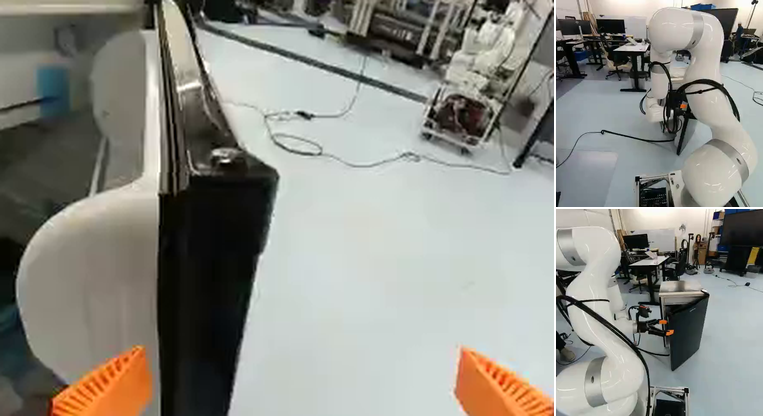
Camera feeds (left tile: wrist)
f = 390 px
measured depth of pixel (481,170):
283.2 cm.
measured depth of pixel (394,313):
128.6 cm.
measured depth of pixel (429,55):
556.9 cm.
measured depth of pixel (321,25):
655.2 cm.
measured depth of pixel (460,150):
310.2 cm.
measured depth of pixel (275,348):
105.3 cm.
